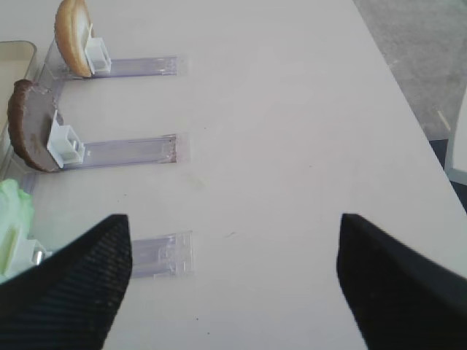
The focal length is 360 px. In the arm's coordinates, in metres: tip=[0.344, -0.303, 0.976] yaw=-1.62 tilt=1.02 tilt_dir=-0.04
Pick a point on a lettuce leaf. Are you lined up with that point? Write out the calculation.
Lettuce leaf: at (14, 211)
Going straight down, the gripper lands at: (238, 346)
Error right in the picture ≈ -0.182 m
Error up in the picture ≈ 0.092 m
Picture right, in the arm's axes = (cos(yaw), sin(yaw)) = (cos(-1.62), sin(-1.62)) = (-0.049, -0.999)
Picture up, in the arm's axes = (-sin(yaw), cos(yaw)) = (0.999, -0.049)
Move = error right × picture right + error up × picture up = -0.182 × (-0.049, -0.999) + 0.092 × (0.999, -0.049) = (0.101, 0.177) m
Goal = tip + move = (0.344, -0.303) + (0.101, 0.177) = (0.445, -0.126) m
Length of the move = √(0.101² + 0.177²) = 0.204 m
Lined up (within 0.02 m)? 0.204 ≥ 0.02, so no
